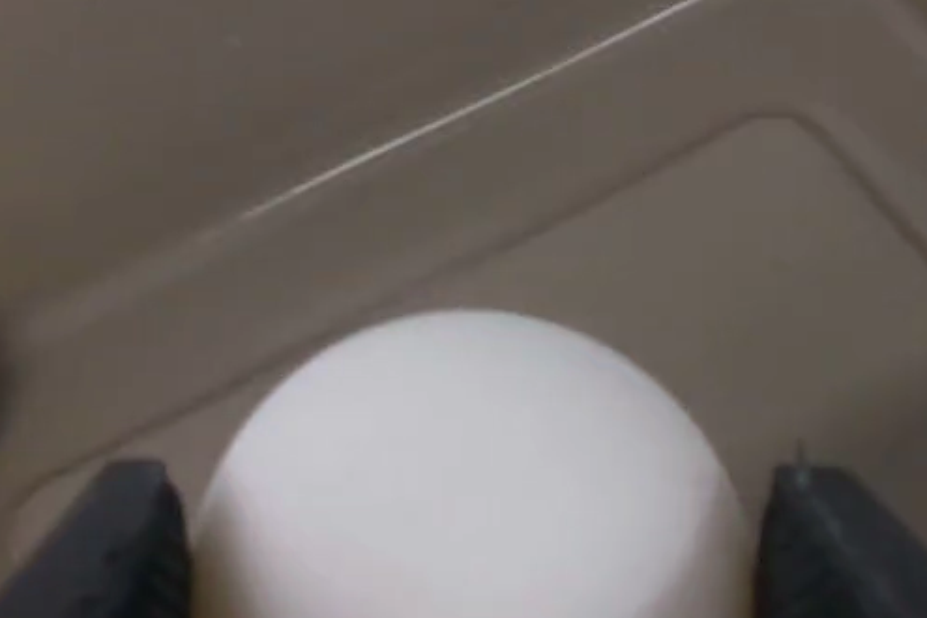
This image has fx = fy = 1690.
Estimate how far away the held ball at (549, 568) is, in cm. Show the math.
Real span ≈ 3.7 cm
Edge pixels: (199, 568), (750, 568)
Apparent span = 750 - 199 = 551 px
Depth = focal length · real span / apparent span = 1690 · 3.7 / 551 = 11.3 cm
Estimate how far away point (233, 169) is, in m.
0.34
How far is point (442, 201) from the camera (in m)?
0.36
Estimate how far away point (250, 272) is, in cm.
35.2
